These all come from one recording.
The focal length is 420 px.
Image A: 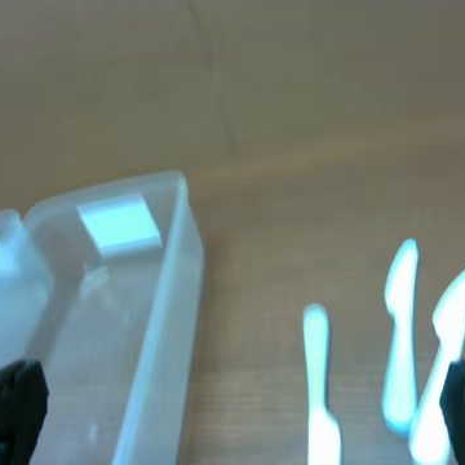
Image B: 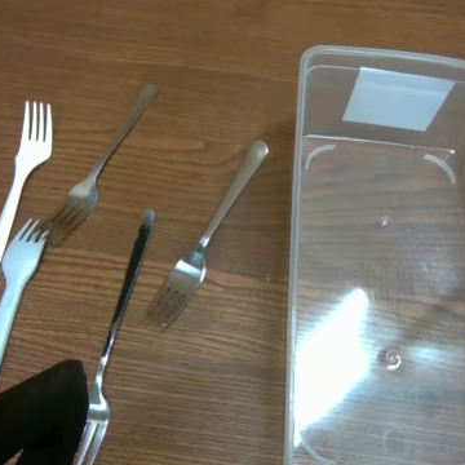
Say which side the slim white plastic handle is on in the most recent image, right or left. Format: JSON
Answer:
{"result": "left"}
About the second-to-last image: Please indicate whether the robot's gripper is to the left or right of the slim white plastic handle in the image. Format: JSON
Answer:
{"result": "left"}
